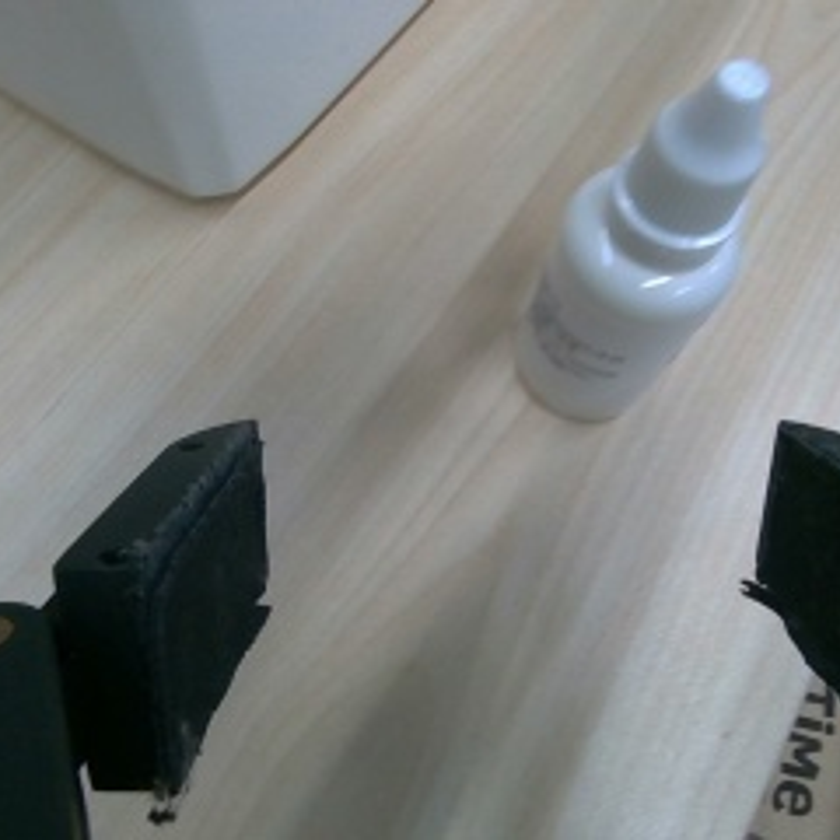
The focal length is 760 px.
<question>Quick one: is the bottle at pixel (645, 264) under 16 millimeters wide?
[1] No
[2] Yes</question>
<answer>1</answer>
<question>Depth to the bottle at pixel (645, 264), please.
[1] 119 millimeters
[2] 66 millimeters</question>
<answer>1</answer>
